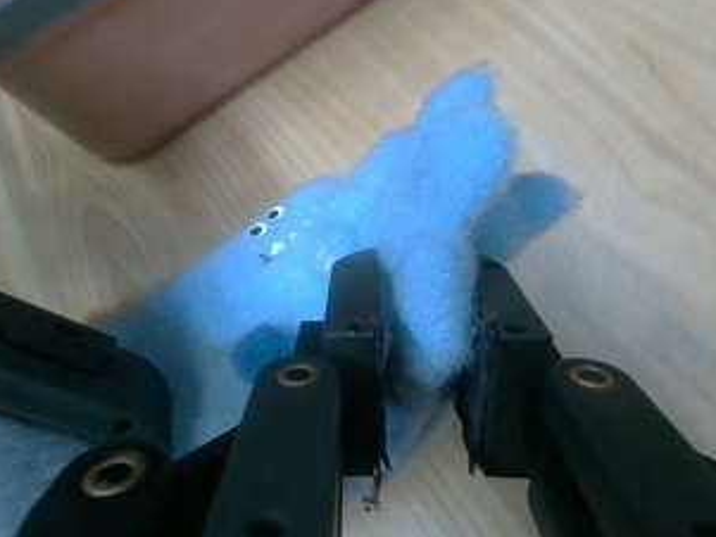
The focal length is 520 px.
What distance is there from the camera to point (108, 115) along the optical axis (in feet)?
0.729

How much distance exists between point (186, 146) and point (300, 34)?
0.075 metres

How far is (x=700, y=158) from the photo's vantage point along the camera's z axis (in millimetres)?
176

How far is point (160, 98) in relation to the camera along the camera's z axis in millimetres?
229

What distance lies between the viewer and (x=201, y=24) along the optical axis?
21.3cm

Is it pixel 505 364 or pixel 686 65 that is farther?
pixel 686 65

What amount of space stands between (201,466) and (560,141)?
17.8cm

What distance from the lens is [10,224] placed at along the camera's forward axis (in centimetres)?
25.5

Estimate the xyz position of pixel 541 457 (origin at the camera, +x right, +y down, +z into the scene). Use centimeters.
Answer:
(2.4, 2.5, 6.8)

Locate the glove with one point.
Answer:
(336,226)

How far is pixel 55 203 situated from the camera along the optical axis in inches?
9.98

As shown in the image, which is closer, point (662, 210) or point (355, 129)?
point (662, 210)

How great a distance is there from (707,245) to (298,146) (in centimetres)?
15.8

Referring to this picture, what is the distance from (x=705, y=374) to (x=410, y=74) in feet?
0.525

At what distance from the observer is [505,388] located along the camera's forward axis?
7.3 centimetres

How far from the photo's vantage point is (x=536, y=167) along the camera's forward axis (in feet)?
0.628

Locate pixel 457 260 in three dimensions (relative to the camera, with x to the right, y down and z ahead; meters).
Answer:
(0.016, -0.001, 0.083)

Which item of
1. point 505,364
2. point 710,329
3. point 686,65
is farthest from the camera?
point 686,65
